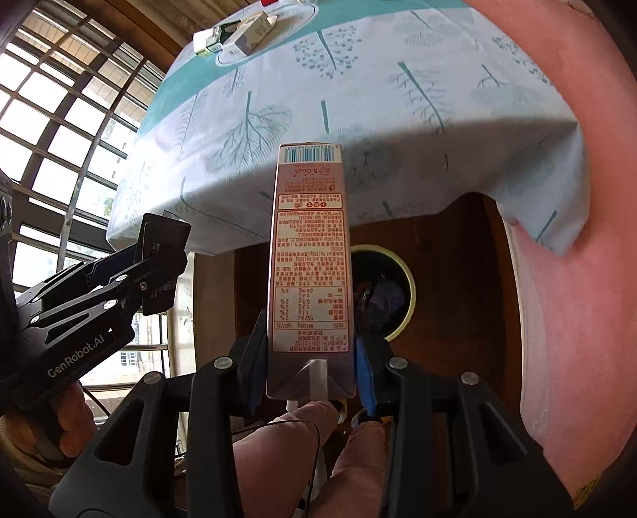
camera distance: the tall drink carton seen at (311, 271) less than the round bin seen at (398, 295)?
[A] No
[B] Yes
[B] Yes
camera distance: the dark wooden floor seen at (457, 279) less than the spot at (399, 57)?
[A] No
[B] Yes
[A] No
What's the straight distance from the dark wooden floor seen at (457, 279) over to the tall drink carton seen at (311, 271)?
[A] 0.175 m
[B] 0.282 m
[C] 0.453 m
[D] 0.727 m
[D] 0.727 m
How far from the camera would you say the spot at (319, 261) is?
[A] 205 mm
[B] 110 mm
[B] 110 mm
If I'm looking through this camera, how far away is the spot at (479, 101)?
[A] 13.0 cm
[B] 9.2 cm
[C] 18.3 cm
[A] 13.0 cm
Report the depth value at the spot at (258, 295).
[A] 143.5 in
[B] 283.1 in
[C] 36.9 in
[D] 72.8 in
[C] 36.9 in
